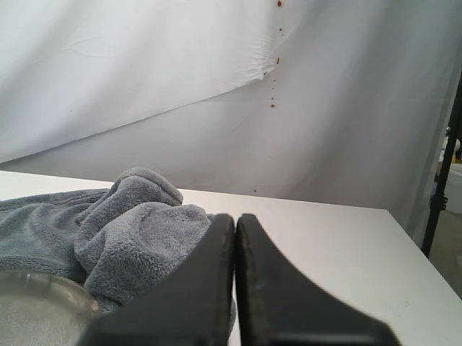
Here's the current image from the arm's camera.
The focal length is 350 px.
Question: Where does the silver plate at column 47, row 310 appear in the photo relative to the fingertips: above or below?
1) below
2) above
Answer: 1

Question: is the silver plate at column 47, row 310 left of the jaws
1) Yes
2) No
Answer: 1

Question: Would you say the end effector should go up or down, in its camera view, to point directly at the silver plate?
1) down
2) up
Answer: 1

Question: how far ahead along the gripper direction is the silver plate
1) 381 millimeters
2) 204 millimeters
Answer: 2

